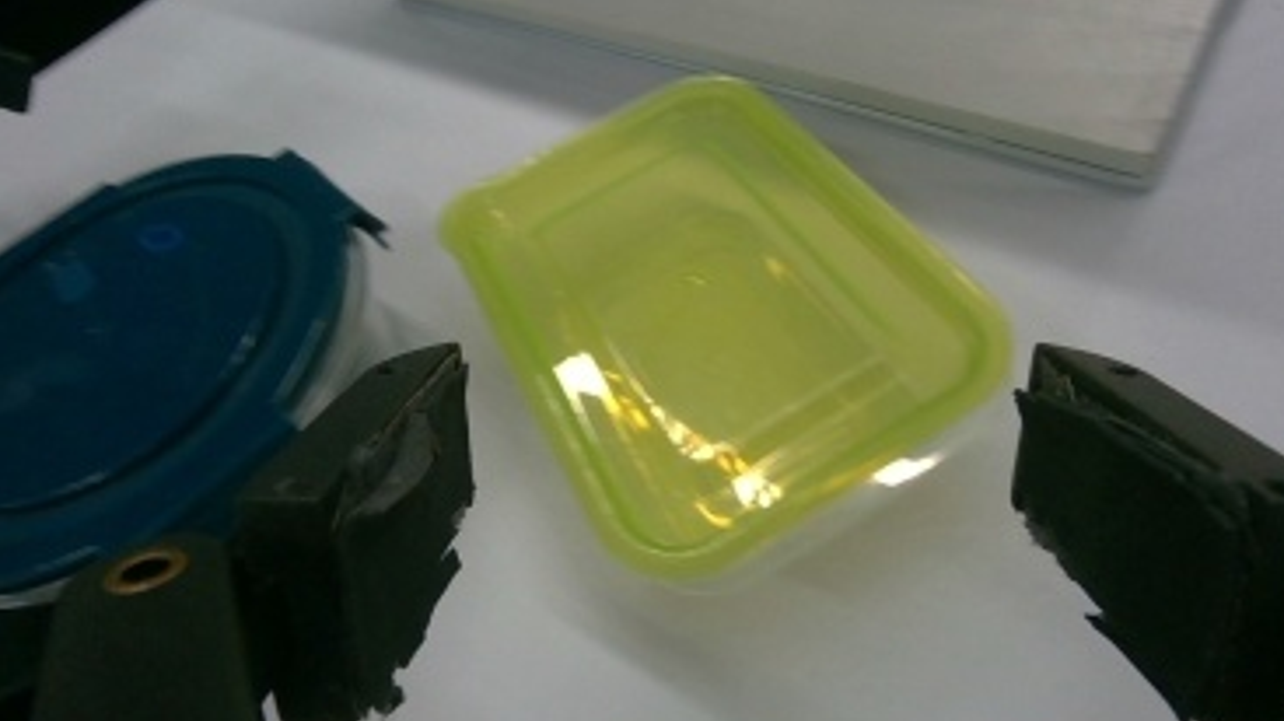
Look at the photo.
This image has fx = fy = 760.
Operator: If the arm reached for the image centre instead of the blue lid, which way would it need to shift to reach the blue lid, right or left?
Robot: left
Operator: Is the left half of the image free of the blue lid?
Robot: no
